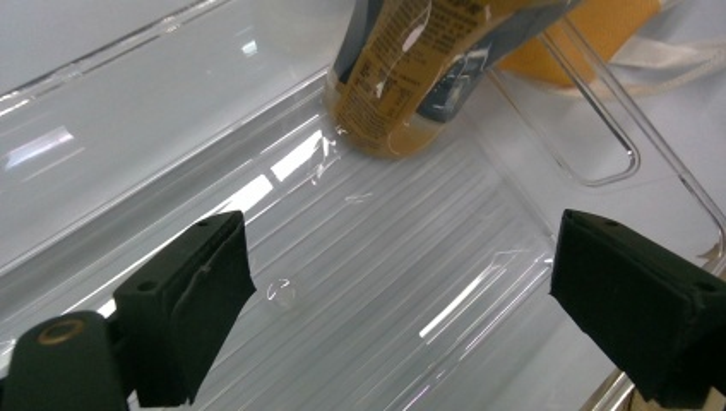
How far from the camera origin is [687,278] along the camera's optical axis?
0.06 meters

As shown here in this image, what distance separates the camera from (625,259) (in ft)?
0.24

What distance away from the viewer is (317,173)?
0.578ft

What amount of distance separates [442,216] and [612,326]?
0.364ft

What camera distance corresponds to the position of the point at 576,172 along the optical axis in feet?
0.68

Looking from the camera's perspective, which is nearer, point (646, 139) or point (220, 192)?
point (220, 192)

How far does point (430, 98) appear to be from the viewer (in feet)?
0.42

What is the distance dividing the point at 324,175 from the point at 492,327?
11.0cm

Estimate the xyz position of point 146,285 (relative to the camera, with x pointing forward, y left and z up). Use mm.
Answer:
(64, 37, -14)

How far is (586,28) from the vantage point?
144mm

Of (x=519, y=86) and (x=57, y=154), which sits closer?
(x=57, y=154)

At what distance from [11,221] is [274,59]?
13.0 centimetres

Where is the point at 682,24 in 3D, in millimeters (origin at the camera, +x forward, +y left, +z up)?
(240, -207, 118)

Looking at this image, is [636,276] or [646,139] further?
[646,139]

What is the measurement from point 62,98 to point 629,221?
0.952 feet

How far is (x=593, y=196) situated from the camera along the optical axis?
0.676 ft

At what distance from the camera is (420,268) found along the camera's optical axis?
17.9cm

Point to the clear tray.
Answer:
(259, 213)
